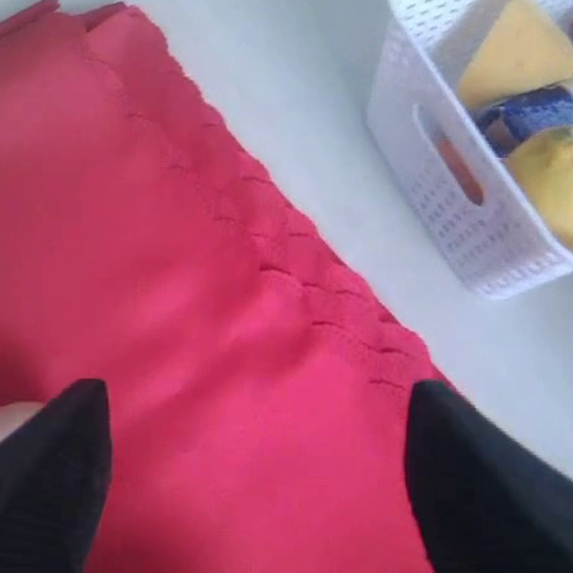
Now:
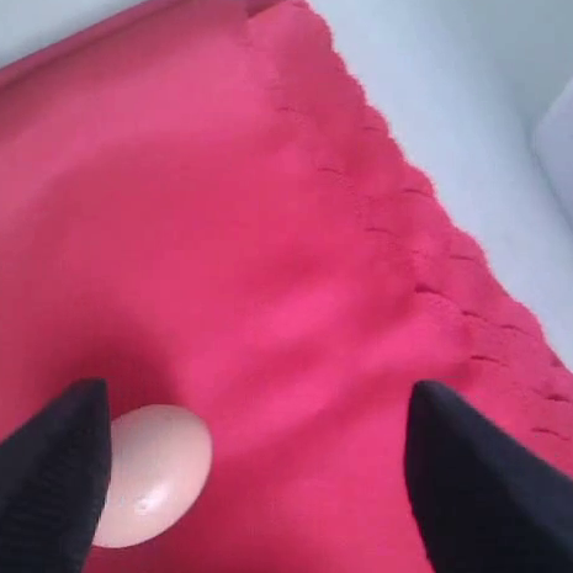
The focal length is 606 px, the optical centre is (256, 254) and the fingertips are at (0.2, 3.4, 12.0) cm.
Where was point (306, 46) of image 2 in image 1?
[145, 54]
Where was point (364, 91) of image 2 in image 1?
[200, 91]
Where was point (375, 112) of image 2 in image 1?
[212, 109]
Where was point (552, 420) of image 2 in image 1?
[386, 371]
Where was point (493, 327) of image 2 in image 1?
[329, 293]
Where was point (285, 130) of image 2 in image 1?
[133, 134]
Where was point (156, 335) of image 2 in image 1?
[25, 338]
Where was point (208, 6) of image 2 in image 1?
[51, 26]
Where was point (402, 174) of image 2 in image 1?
[240, 164]
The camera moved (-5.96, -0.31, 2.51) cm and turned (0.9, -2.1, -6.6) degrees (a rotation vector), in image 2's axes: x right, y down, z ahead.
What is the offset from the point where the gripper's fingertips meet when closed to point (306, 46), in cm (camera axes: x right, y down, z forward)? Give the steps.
In image 1: (145, 54)
Lens distortion: small
Without the rotation = (145, 54) rotated by (-0.9, 2.1, 6.6) degrees = (191, 55)
Parallax in x = 191 - 306 = -115 px
Pixels from centre = 191 - 256 = -65 px
Depth = (focal length * move right - pixels from centre * move ahead) / parallax = (606 * (-5.96) - (-65) * 2.51) / (-115) = (-3611.76 - (-163.15)) / (-115) = -3448.61 / (-115) = 30.0 cm
Right of the camera = (x - centre x) * depth / focal length = (306 - 256) * 30.0 / 606 = 2.5 cm
Down from the camera = (y - centre y) * depth / focal length = (46 - 254) * 30.0 / 606 = -10.3 cm
Offset = (right, down, depth) - fingertips = (2.5, -10.3, 30.0) - (0.2, 3.4, 12.0) = (2.3, -13.7, 18.0) cm
Between the fingers? no
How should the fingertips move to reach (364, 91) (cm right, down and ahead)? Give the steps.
In image 1: (200, 91)
Lens distortion: small
Without the rotation = (200, 91) rotated by (-0.9, 2.1, 6.6) degrees = (241, 97)
Parallax in x = 241 - 364 = -123 px
Pixels from centre = 241 - 256 = -15 px
Depth = (focal length * move right - pixels from centre * move ahead) / parallax = (606 * (-5.96) - (-15) * 2.51) / (-123) = (-3611.76 - (-37.65)) / (-123) = -3574.11 / (-123) = 29.1 cm
Right of the camera = (x - centre x) * depth / focal length = (364 - 256) * 29.1 / 606 = 5.2 cm
Down from the camera = (y - centre y) * depth / focal length = (91 - 254) * 29.1 / 606 = -7.8 cm
Offset = (right, down, depth) - fingertips = (5.2, -7.8, 29.1) - (0.2, 3.4, 12.0) = (5.0, -11.2, 17.1) cm
Between the fingers? no
